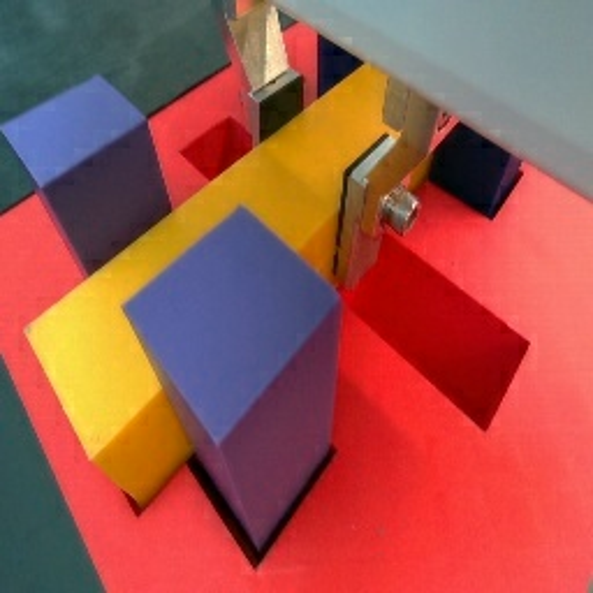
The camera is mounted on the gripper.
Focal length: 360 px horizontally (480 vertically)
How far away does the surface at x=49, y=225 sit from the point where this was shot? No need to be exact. Roughly 0.16 metres
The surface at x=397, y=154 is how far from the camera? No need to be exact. Roughly 0.10 metres
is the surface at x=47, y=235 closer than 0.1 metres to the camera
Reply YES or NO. NO
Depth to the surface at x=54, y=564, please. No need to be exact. Roughly 0.15 metres
